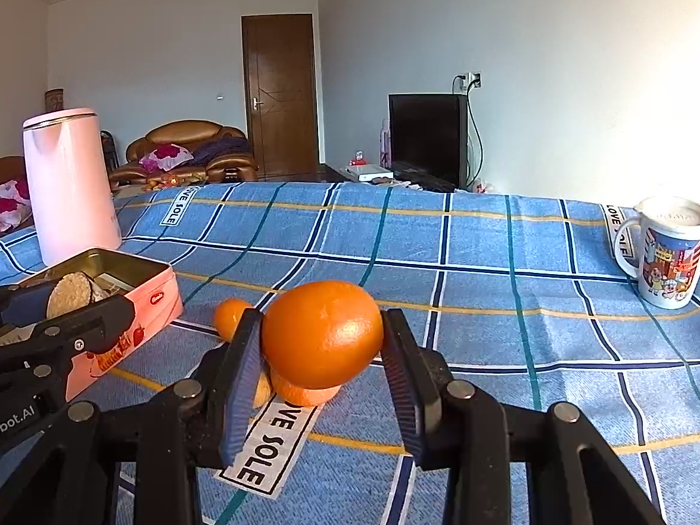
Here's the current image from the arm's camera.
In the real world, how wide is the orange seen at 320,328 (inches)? 1.4 inches
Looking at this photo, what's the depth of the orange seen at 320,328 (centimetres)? 10.2 centimetres
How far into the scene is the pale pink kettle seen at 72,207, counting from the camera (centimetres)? 42.0 centimetres
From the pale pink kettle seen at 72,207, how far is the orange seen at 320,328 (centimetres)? 46.9 centimetres
